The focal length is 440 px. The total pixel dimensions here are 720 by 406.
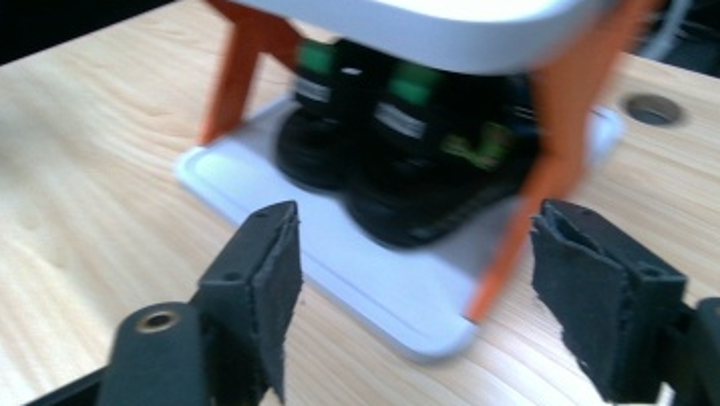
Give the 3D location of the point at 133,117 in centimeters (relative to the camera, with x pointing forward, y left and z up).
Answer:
(39.0, 19.7, 7.5)

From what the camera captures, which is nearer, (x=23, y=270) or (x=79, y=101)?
(x=23, y=270)

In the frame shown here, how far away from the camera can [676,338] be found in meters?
0.064

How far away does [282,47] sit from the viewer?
1.118 ft

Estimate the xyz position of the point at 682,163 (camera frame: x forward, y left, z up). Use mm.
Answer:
(302, -233, 28)

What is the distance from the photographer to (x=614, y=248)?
0.241ft

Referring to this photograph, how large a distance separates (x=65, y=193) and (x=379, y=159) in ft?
0.772

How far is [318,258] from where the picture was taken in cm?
25.6

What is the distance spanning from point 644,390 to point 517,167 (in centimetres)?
20.4

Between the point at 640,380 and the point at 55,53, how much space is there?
23.35 inches

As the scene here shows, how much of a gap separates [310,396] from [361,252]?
0.269ft

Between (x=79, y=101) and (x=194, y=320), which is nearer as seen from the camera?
(x=194, y=320)

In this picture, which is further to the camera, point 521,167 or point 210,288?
point 521,167

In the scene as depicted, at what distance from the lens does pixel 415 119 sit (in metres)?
0.221

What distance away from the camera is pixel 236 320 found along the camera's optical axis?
0.069 metres

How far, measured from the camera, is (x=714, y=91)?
0.360m

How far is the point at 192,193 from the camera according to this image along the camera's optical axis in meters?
0.315
